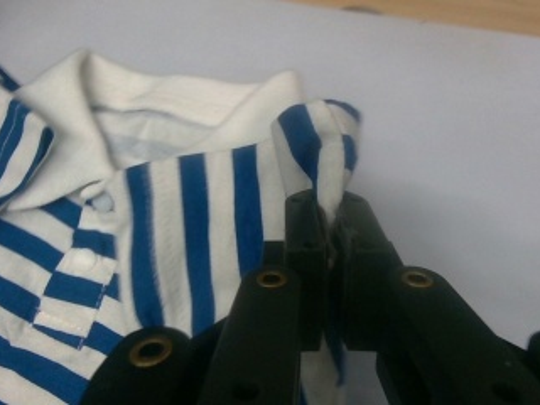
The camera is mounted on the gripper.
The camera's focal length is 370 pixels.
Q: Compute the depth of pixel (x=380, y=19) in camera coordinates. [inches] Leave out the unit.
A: 9.9
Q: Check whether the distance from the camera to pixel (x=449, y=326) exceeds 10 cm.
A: No.
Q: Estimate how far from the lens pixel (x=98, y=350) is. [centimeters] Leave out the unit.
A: 13.9
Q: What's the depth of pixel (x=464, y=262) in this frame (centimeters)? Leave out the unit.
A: 15.9
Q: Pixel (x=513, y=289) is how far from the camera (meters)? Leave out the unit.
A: 0.151
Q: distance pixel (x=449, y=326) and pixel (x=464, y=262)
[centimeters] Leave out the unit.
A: 11.9
